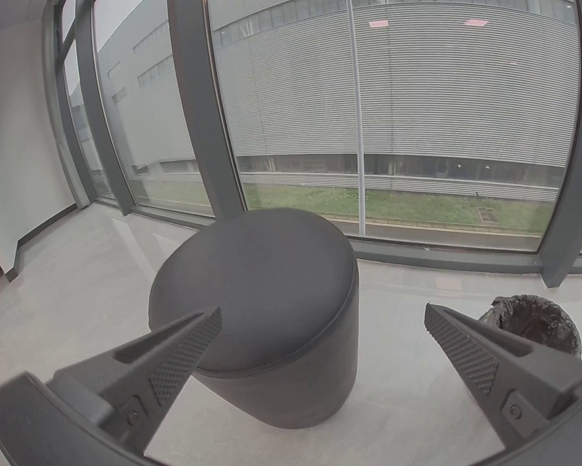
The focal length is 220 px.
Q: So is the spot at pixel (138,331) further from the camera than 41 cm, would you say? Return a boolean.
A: true
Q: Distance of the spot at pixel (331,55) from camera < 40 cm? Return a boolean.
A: false
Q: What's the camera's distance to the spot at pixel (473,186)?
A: approx. 58.4 cm
